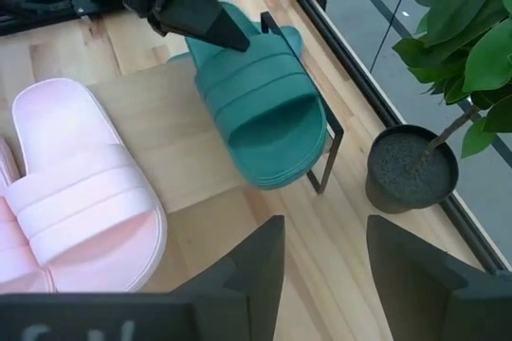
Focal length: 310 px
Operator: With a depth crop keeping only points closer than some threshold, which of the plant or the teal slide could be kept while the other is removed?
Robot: the plant
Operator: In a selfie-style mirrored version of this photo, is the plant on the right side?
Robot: no
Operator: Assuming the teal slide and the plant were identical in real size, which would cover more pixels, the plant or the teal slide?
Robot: the plant
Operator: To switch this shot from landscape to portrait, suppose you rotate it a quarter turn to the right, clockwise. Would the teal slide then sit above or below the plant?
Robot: above
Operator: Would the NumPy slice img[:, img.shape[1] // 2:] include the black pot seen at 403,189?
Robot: yes
